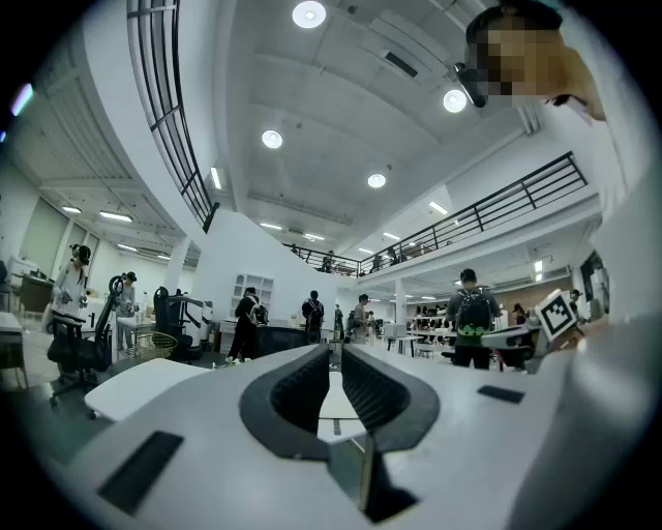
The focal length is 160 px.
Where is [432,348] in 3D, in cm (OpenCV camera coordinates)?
(288.8, 237.4, 367.1)

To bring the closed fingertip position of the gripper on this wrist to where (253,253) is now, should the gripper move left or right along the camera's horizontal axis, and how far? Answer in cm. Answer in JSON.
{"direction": "left", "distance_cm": 212.5}

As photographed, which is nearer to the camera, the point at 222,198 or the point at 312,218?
the point at 222,198

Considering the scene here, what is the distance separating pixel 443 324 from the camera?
3.689m

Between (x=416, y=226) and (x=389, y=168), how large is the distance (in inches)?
134.47

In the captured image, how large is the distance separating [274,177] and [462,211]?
21.396 ft

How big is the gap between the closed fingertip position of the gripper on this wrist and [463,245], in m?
4.039

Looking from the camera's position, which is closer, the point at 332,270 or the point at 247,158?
the point at 247,158

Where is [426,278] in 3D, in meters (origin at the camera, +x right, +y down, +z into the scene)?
(3.043, 0.437, 4.524)

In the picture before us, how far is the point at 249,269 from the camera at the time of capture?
3803 mm

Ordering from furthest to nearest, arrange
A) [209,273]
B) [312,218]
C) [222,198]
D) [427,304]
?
[312,218]
[222,198]
[427,304]
[209,273]

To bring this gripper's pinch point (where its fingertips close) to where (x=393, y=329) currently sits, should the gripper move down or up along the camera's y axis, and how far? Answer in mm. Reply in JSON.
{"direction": "down", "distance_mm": 1235}

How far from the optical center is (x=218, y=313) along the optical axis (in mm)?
3171

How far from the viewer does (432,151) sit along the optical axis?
12.462 feet

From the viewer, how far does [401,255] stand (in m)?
5.124

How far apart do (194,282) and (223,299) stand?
3.132ft

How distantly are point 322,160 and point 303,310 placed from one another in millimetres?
4900

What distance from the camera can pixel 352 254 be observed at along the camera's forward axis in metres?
9.402

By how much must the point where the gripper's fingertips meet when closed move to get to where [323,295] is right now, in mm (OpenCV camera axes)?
(-259, 846, 4446)

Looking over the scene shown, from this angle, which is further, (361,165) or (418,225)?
(418,225)

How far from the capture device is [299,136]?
3.941 metres

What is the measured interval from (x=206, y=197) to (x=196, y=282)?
230.2cm

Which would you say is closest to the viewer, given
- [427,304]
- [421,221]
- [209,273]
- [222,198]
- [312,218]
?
[209,273]

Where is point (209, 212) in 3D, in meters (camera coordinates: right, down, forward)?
(-3.680, -1.589, 3.846)

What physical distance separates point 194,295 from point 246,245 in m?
1.877

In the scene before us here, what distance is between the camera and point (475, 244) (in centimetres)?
265.4

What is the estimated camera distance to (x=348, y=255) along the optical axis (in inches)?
370.24
